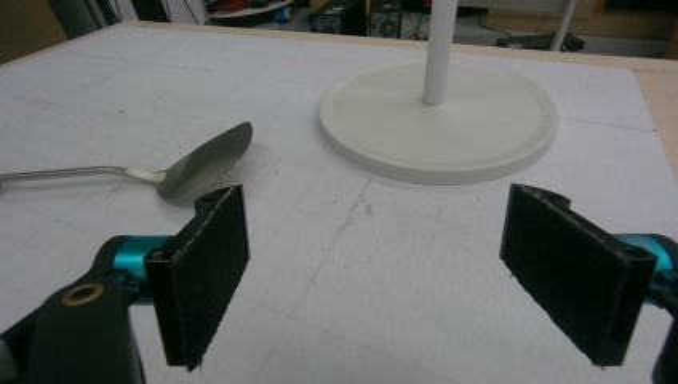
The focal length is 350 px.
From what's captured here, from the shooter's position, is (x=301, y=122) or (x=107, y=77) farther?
(x=107, y=77)

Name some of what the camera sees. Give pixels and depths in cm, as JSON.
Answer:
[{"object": "spatula blade", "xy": [203, 162], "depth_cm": 26.1}]

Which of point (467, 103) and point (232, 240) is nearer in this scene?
point (232, 240)

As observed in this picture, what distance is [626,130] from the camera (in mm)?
283

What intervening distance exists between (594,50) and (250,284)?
245.2 centimetres

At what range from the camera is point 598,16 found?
2.03 meters

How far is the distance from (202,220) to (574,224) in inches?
3.21

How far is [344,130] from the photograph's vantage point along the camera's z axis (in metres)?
0.29

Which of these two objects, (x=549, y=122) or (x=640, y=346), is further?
(x=549, y=122)

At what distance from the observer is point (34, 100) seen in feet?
1.36

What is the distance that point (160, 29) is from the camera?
23.96 inches

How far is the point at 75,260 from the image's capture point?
219 millimetres

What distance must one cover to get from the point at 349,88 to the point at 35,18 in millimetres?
1899

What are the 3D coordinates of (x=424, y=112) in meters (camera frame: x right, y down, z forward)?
(0.075, -0.068, 0.303)

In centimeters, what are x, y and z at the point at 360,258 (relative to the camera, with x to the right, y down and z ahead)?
(1.3, 4.0, 20.6)

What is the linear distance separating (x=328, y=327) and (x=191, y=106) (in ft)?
0.97

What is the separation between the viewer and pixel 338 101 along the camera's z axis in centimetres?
32.8

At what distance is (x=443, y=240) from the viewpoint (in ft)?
0.69
